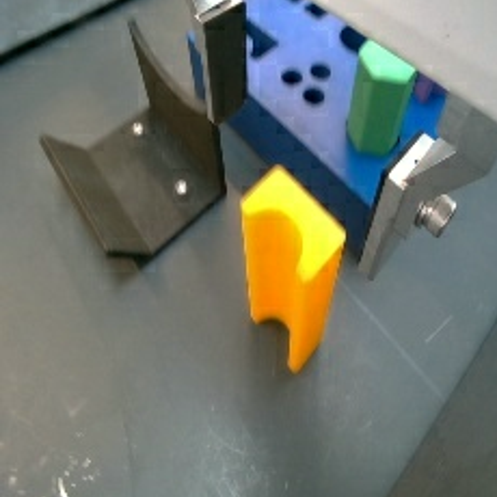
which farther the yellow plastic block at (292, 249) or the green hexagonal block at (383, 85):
green hexagonal block
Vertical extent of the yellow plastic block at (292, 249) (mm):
100
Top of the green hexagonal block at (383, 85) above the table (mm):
101
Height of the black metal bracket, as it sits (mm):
59
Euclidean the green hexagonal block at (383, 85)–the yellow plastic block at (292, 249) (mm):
106
